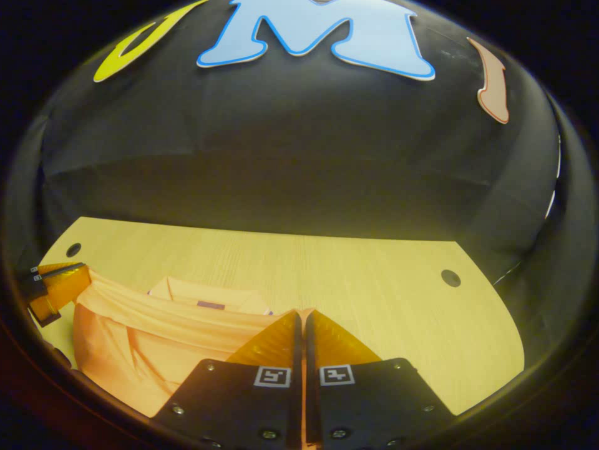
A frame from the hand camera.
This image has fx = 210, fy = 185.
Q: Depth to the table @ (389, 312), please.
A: 23.8cm.
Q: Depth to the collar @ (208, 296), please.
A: 22.8cm.
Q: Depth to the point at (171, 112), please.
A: 21.0cm.
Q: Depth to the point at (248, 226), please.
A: 35.2cm.
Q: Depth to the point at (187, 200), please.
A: 30.7cm.
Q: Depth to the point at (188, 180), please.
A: 28.4cm.
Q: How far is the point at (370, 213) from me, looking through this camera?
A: 34.4cm.
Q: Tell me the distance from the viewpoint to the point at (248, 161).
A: 27.4cm.
